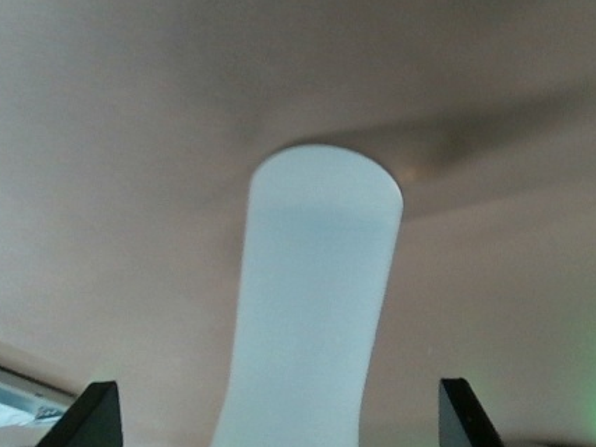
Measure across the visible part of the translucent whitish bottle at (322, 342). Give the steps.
Real size ~ 5.1 cm
Edge pixels: (235, 330), (371, 350)
Size in the image = sqrt((371 - 235)**2 + (350 - 330)**2) = 137 px
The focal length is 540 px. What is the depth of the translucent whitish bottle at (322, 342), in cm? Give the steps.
Distance = focal length * real size / size in the image = 540 * 5.1 / 137 = 20.1 cm
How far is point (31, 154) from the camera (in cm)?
26.4
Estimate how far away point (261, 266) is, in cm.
21.1
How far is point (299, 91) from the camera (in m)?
0.207
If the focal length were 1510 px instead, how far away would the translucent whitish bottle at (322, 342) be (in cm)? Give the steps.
Distance = focal length * real size / size in the image = 1510 * 5.1 / 137 = 56.2 cm
